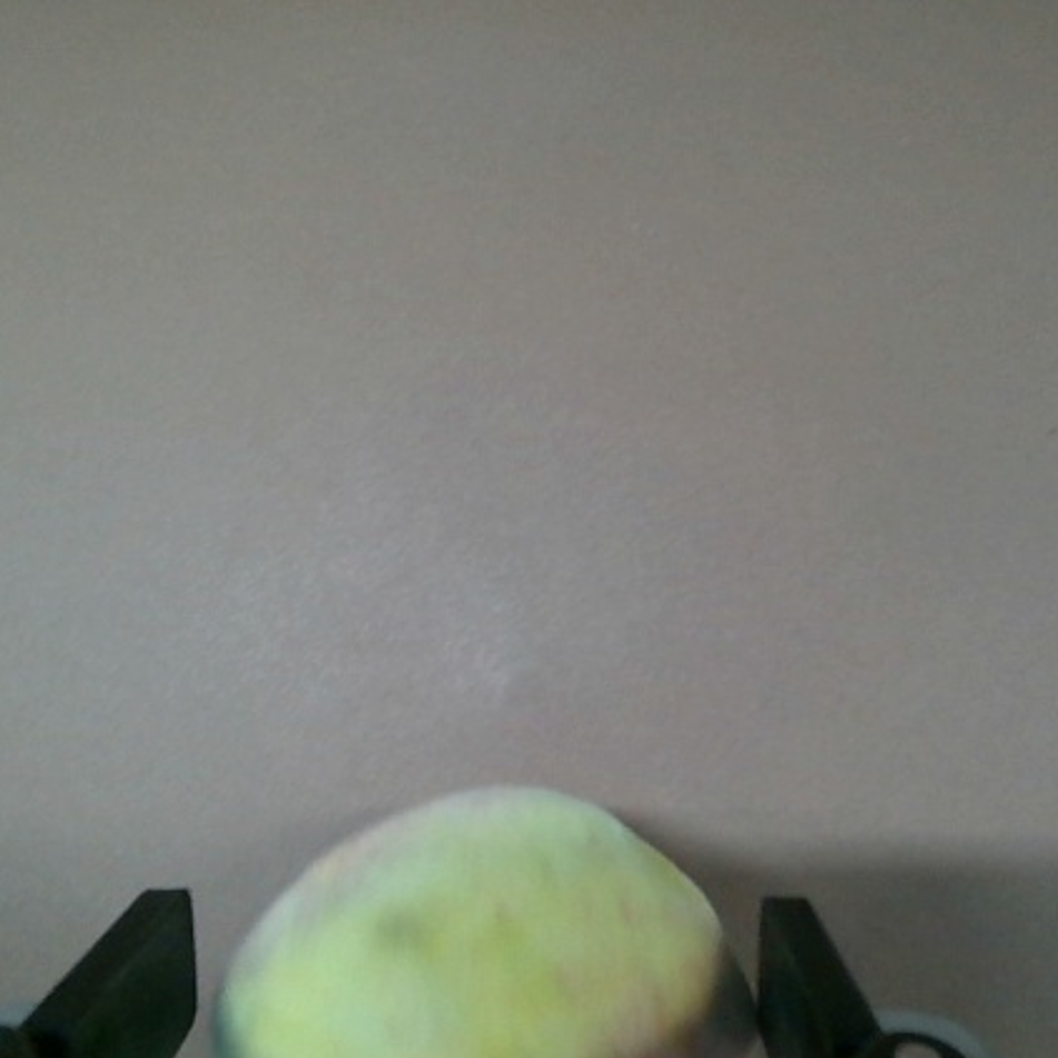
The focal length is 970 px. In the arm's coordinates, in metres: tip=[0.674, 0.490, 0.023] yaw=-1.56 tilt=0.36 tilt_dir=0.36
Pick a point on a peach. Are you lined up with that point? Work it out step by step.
Peach: pixel (470, 963)
Where the gripper would land: (486, 918)
Error right in the picture ≈ 0.005 m
Error up in the picture ≈ -0.001 m
Picture right, in the arm's axes = (cos(yaw), sin(yaw)) = (cos(-1.56), sin(-1.56)) = (0.011, -1.000)
Picture up, in the arm's axes = (-sin(yaw), cos(yaw)) = (1.000, 0.011)
Move = error right * picture right + error up * picture up = 0.005 * (0.011, -1.000) + (-0.001) * (1.000, 0.011) = (-0.001, -0.005) m
Goal = tip + move = (0.674, 0.490) + (-0.001, -0.005) = (0.673, 0.485) m
Length of the move = sqrt((-0.001)^2 + (-0.005)^2) = 0.005 m
Lined up (within 0.02 m)? 0.005 < 0.02, so yes
